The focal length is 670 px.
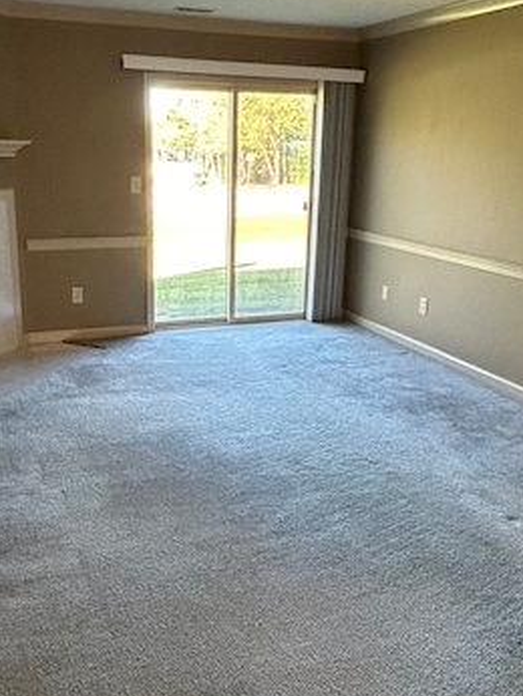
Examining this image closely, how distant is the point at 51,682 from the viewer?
6.42 ft

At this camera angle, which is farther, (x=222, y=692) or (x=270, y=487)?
(x=270, y=487)

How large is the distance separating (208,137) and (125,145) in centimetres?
72

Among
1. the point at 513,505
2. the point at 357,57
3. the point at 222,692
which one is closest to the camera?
the point at 222,692

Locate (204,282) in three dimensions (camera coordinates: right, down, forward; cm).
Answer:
(-54, -60, 601)

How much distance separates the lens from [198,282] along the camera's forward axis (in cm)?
603

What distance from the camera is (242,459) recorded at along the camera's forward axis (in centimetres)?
338

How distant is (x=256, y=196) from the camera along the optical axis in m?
5.72

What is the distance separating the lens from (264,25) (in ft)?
16.9

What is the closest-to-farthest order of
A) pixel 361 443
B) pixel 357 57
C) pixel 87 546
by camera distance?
pixel 87 546 < pixel 361 443 < pixel 357 57

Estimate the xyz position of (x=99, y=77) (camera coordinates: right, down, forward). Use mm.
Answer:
(-1215, -2013, 4853)

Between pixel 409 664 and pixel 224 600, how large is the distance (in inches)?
24.7

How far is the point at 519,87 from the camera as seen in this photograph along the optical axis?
13.6 ft

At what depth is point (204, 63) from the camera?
5.03 meters

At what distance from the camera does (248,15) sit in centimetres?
485

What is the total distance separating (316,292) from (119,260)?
177 centimetres

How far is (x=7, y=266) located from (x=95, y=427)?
1826 millimetres

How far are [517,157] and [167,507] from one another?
3.02 meters

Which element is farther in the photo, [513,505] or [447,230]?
[447,230]

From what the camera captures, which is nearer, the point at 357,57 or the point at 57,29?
the point at 57,29

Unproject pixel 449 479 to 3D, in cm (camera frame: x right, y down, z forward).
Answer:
(88, 62, 328)

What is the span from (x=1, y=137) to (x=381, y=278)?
3.15 meters

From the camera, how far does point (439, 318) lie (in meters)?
5.05
